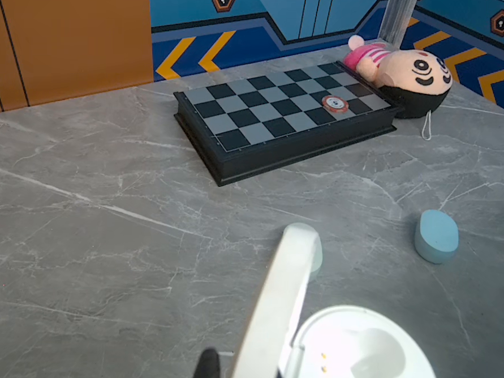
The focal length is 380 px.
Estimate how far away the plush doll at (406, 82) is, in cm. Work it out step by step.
Actual span ~ 14.3 cm
Opposite edges: (355, 70), (446, 92)
Span in pixels = sqrt((446 - 355)**2 + (92 - 70)**2) = 94 px
Depth = focal length * actual span / span in pixels = 380 * 14.3 / 94 = 57.8 cm
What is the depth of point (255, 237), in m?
0.421
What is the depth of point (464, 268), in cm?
41.6
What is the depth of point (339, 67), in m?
0.667
